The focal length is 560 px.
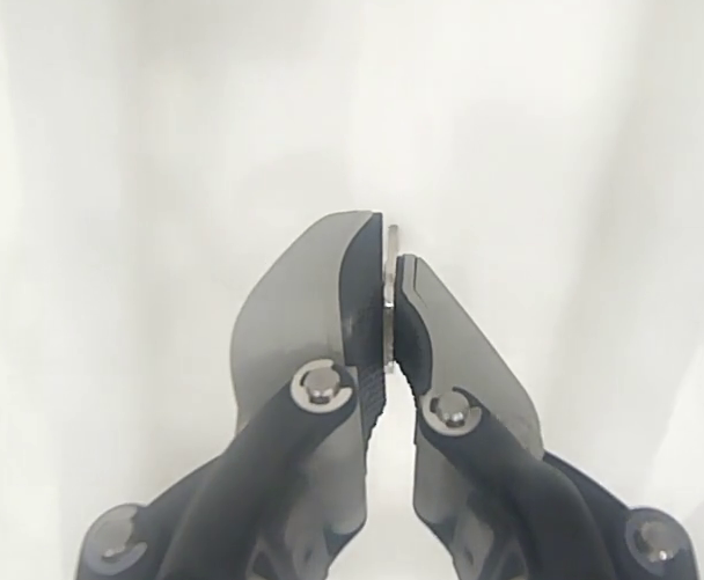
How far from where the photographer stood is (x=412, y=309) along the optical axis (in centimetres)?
11.8

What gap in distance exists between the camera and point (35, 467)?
0.235m

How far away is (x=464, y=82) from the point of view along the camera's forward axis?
16.2 cm

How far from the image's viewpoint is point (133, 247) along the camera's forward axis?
183 mm

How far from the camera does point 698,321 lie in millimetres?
221

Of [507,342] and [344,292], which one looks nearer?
[344,292]

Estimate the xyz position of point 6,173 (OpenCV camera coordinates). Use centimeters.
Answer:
(-10.4, -3.5, 16.9)

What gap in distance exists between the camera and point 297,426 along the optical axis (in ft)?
0.290

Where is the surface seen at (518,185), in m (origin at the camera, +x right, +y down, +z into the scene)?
(0.055, -0.035, 0.180)

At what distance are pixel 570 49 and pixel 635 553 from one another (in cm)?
14.1

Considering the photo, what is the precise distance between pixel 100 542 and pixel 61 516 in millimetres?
209

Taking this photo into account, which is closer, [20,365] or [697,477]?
[20,365]

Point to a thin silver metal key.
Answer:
(394,235)

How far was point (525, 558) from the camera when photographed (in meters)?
0.071

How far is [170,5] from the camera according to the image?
147mm

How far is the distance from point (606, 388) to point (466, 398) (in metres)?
0.175

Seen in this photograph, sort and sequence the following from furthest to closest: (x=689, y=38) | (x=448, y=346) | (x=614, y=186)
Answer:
1. (x=614, y=186)
2. (x=689, y=38)
3. (x=448, y=346)

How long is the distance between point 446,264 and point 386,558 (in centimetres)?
18.0
